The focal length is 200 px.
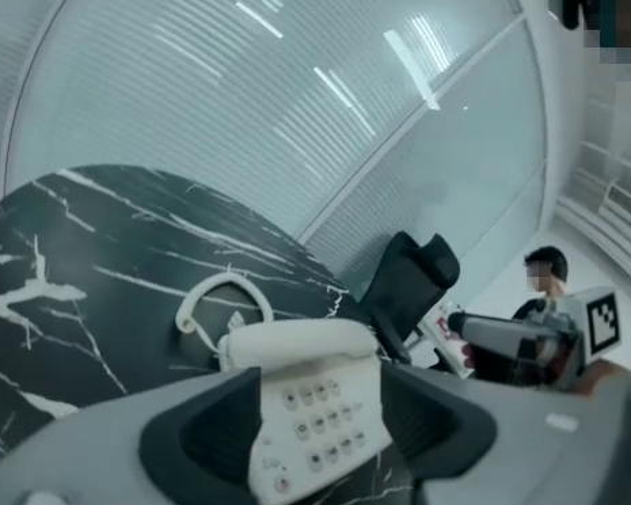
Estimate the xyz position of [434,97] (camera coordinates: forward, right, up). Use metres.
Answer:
(0.649, 0.468, 0.620)

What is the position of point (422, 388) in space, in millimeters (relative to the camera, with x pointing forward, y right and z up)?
(57, 37, -46)

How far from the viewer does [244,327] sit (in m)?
0.198

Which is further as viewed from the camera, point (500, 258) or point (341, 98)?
point (500, 258)

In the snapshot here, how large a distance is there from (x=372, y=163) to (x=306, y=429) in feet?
2.506

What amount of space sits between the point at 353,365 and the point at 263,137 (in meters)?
0.637

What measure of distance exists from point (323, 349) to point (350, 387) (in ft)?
0.203

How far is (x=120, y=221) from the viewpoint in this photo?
0.232 meters

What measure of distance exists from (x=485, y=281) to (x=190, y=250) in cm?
262.6

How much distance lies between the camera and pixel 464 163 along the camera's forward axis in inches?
35.18

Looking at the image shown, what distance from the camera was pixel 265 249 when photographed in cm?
51.3

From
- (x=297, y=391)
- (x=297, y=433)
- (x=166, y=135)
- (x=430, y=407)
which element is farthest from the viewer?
(x=166, y=135)

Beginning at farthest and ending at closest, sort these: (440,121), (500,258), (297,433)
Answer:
(500,258) > (440,121) > (297,433)

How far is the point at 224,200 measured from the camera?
0.571 meters

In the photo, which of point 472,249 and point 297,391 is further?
point 472,249

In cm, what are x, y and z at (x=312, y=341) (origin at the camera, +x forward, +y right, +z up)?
(20.9, -0.3, -9.6)

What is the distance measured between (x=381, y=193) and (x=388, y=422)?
0.855 meters

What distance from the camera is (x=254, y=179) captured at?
63.7 centimetres

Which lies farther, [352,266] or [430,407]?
[352,266]

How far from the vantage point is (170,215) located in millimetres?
338

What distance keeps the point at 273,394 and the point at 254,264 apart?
289 mm

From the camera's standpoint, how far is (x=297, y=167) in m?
0.665

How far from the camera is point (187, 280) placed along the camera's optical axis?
0.841 feet
